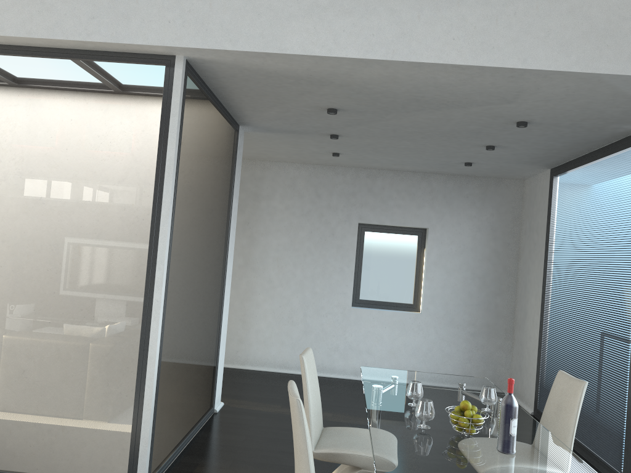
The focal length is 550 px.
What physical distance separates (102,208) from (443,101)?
241 cm

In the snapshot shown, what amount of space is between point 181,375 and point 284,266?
128 inches

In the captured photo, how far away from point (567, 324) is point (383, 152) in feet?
8.26

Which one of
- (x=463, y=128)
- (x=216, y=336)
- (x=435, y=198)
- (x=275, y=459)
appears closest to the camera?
(x=275, y=459)

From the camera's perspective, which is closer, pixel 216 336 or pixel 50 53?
pixel 50 53

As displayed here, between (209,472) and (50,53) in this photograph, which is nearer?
(50,53)

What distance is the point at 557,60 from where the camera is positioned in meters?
3.11

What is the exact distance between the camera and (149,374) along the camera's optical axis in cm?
332

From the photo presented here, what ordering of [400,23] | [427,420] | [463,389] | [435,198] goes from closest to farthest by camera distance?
[427,420]
[400,23]
[463,389]
[435,198]

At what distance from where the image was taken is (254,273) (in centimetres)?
707

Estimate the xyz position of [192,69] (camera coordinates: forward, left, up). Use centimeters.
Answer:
(358, 80, 109)

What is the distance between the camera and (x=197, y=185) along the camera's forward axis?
3.93 metres

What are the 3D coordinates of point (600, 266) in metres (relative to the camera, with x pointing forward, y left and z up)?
(4.67, -2.44, -0.26)

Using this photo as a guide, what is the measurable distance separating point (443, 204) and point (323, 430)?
4.26 metres

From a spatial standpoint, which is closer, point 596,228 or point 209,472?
point 209,472

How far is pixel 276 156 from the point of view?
6717mm

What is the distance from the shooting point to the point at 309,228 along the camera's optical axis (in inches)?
278

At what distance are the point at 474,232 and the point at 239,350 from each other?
3.36 meters

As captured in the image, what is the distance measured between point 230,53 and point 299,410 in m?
2.14

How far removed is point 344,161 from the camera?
667cm

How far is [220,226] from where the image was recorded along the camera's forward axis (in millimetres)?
4768

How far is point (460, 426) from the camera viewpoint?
263 cm

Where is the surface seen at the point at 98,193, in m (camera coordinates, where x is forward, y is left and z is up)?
(3.38, 1.34, 0.26)
